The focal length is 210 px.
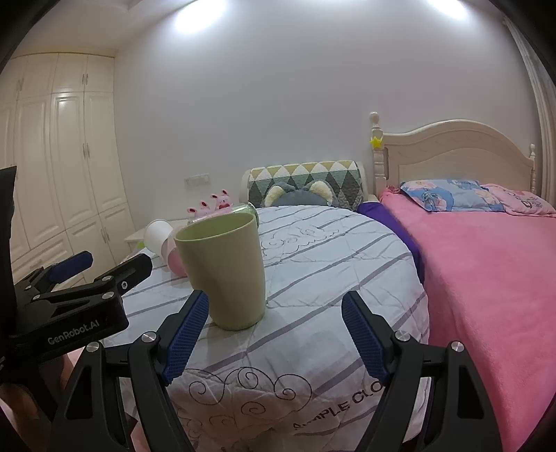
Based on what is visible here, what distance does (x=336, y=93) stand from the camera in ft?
3.471

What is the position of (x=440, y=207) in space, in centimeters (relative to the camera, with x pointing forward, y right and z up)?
(79.6, 80.2, 15.0)

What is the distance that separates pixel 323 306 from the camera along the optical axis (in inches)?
8.21

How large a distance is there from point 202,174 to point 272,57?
99.6 cm

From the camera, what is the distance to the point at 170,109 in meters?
1.334

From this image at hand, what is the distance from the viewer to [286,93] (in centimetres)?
113.2

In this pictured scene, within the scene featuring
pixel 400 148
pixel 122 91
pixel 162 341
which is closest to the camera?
pixel 162 341

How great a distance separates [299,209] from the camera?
1.840 feet

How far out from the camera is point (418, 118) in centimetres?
97.3

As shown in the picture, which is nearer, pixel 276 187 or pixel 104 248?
pixel 276 187

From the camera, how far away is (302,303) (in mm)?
220

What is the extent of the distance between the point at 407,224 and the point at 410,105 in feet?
2.833

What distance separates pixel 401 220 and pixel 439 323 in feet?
1.677

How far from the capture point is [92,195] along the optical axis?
1.378m

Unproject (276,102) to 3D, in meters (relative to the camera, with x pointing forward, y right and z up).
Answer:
(1.172, 0.017, 0.863)

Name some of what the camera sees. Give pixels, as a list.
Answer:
- white wardrobe (69,167)
- pink blanket (486,271)

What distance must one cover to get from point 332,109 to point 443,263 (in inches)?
42.47

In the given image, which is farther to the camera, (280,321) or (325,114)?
(325,114)
